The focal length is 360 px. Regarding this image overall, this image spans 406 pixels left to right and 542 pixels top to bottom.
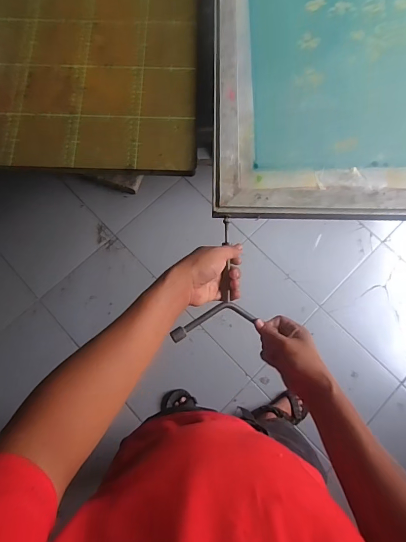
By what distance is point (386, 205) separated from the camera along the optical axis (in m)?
0.543

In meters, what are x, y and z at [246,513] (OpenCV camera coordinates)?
(0.032, 0.183, 0.278)

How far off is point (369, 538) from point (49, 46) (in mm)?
821

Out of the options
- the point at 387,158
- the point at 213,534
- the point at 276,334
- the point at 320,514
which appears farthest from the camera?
the point at 387,158

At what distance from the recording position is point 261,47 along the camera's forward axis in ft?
2.082

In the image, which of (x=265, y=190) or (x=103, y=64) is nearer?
(x=265, y=190)

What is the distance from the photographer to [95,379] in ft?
1.166

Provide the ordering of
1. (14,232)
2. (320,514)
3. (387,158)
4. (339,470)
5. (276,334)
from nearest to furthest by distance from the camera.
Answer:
(320,514)
(339,470)
(276,334)
(387,158)
(14,232)

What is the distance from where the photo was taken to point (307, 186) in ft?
1.901

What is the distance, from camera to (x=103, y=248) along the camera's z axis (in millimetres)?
1469

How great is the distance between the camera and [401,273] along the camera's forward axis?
153.2 centimetres

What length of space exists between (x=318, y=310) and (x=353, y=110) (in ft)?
3.139

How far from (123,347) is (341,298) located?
4.102 ft

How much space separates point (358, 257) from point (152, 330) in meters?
1.307

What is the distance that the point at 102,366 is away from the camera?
1.202ft

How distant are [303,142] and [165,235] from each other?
39.54 inches

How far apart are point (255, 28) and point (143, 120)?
27.2 cm

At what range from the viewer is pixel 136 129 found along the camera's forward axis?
58.3cm

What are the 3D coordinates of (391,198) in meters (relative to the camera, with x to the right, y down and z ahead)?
(0.276, -0.107, 0.548)

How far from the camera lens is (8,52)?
594 millimetres

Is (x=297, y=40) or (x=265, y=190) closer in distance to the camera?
(x=265, y=190)

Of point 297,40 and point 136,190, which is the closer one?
point 297,40

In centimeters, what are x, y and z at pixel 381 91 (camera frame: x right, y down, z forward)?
(30.4, -30.8, 63.3)
